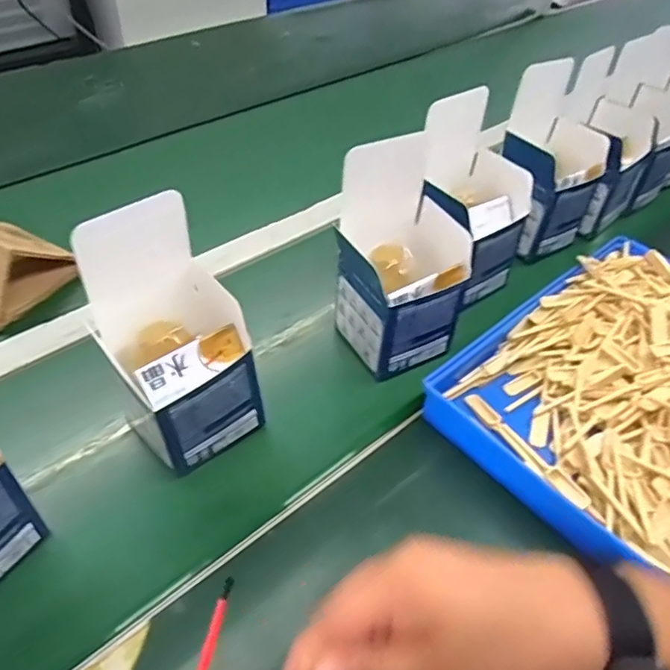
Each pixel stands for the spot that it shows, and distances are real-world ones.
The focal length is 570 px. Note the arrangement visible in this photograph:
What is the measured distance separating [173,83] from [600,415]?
919 millimetres

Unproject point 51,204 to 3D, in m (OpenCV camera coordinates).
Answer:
(-0.414, -0.191, 0.839)

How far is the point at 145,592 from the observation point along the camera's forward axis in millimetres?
466

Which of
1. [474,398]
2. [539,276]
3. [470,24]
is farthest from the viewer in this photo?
[470,24]

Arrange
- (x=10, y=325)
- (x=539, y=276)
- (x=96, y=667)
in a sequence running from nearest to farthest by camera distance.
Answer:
(x=96, y=667) < (x=10, y=325) < (x=539, y=276)

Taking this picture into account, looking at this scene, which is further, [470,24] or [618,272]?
[470,24]

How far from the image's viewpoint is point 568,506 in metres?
0.39

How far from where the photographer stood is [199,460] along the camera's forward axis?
0.44m

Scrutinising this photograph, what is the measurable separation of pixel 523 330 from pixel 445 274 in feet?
0.35

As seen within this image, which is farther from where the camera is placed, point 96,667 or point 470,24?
point 470,24

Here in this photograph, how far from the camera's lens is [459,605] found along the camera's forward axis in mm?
250

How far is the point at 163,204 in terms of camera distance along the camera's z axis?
0.39m

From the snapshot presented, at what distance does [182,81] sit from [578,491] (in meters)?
0.96

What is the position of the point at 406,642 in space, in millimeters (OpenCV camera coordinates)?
(32, 136, 254)

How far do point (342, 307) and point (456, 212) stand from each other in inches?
5.11

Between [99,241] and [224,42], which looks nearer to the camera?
[99,241]

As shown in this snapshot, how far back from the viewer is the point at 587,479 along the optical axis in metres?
0.41

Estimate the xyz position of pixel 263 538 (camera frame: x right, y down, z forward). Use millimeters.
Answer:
(-51, 144, 408)

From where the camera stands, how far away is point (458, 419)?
1.434ft

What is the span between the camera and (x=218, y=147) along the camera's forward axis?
0.84 m

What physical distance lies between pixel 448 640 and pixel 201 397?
221mm

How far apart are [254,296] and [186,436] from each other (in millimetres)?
199

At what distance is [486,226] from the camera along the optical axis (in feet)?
1.78
